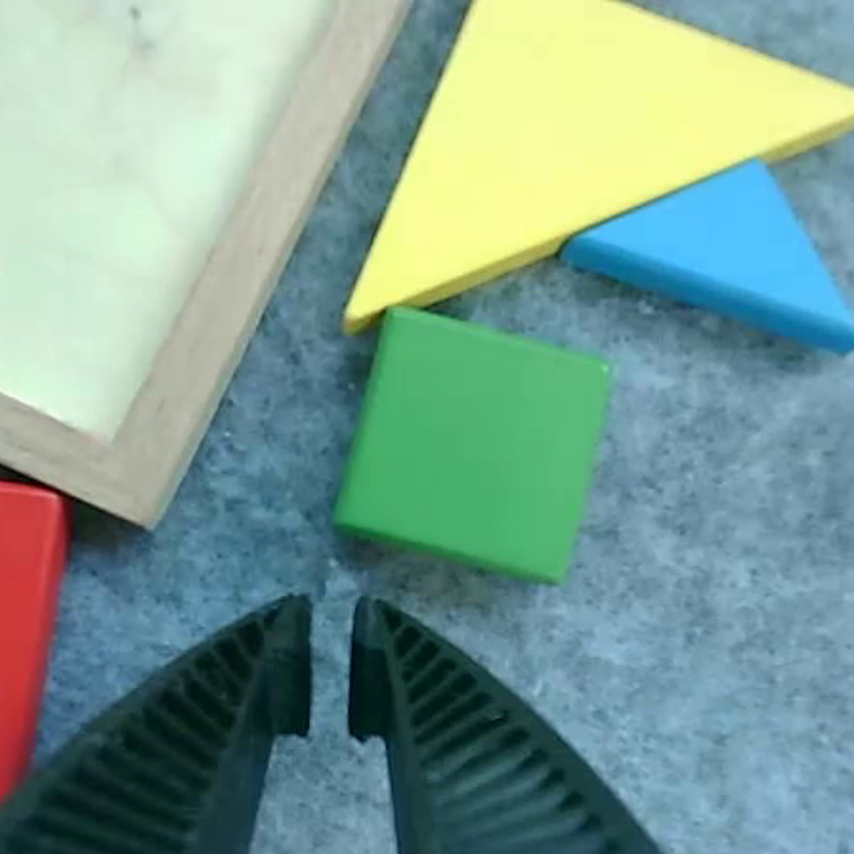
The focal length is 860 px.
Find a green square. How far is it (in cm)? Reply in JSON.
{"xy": [474, 446], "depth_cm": 12.5}
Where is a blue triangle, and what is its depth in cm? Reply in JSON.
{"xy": [723, 251], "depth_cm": 13.3}
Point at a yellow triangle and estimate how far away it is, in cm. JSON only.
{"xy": [589, 125], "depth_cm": 13.5}
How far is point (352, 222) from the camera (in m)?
0.140
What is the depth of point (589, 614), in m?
0.134
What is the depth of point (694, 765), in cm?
13.2
